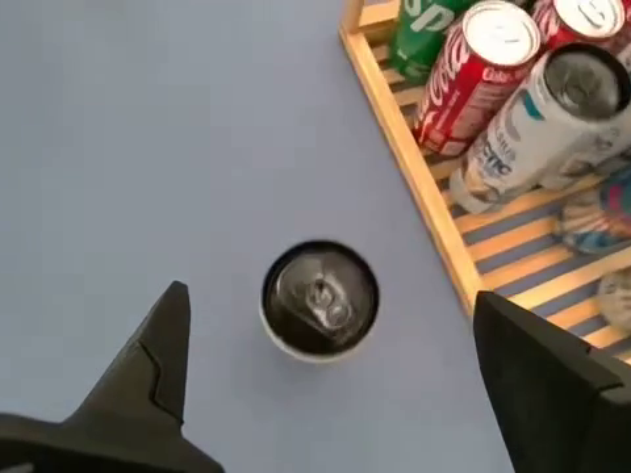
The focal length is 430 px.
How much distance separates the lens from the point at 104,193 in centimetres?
37.8

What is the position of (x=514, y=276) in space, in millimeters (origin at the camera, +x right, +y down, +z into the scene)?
(173, 35, 359)

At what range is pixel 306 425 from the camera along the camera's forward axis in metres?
0.327

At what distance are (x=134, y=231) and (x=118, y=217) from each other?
19mm

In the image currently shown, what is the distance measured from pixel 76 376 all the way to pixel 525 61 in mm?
399

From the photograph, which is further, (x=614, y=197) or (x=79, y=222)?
(x=79, y=222)

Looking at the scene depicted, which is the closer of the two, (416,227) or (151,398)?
(151,398)

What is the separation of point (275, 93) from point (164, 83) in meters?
0.105

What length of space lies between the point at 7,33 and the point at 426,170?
413mm

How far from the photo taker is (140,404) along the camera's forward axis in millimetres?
67

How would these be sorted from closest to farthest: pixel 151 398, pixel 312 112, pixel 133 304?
pixel 151 398 < pixel 133 304 < pixel 312 112

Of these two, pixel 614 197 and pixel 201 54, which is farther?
pixel 201 54

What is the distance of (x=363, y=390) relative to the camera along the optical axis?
0.336 m

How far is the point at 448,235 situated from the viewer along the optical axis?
0.356 m

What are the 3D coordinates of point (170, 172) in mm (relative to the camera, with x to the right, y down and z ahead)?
(-129, -57, 387)

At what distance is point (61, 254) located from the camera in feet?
1.183

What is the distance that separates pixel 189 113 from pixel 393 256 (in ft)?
0.759

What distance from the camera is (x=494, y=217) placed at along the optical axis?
374mm

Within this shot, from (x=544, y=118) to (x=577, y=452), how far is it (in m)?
0.230

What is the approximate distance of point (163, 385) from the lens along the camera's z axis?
0.075m

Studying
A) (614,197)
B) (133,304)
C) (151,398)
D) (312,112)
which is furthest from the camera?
(312,112)

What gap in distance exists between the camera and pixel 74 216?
0.370 m

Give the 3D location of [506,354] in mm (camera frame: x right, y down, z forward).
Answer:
(42, 26, 91)
